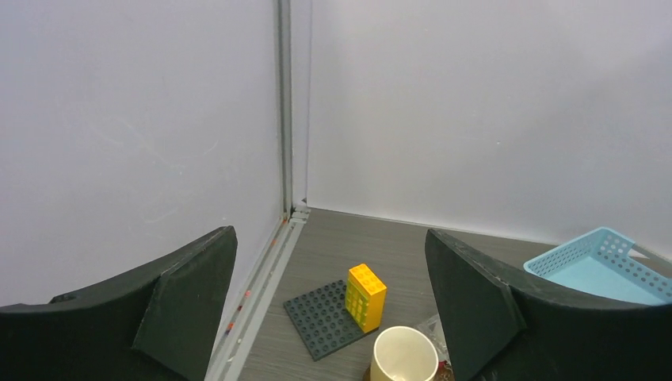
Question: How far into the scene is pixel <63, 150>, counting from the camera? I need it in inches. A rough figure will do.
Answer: 11 in.

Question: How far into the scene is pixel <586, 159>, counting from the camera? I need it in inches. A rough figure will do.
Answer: 29 in.

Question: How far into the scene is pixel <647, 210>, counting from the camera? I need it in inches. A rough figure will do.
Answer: 31 in.

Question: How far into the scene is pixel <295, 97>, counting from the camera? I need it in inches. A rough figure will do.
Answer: 31 in.

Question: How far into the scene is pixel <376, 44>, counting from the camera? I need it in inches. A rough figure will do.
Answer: 28 in.

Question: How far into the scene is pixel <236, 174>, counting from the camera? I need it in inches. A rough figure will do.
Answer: 24 in.

